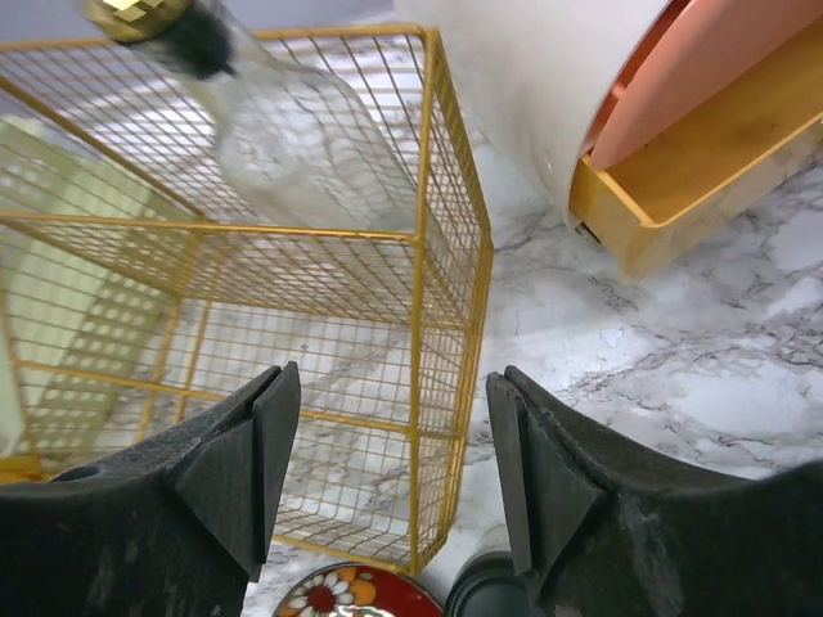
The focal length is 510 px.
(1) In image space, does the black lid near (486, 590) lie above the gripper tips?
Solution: no
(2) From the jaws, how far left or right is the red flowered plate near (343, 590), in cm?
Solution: left: 4.6 centimetres
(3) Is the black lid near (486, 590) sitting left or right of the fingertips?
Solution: right
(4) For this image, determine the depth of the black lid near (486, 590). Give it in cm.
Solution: around 25.0 centimetres
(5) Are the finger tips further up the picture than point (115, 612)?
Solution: yes
